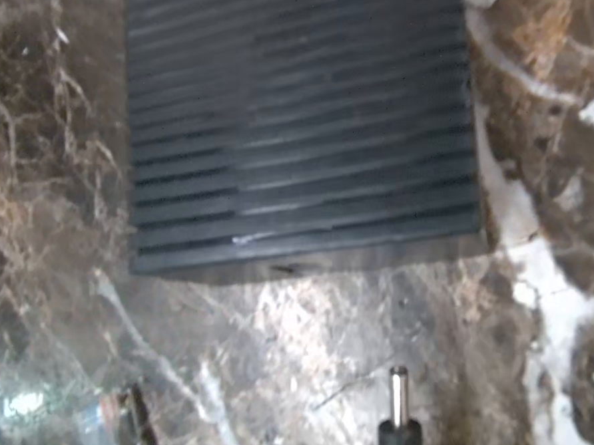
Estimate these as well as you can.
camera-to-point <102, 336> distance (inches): 5.1
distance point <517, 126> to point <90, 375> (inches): 4.7
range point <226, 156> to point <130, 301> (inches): 2.1
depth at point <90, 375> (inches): 5.1
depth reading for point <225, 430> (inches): 4.3
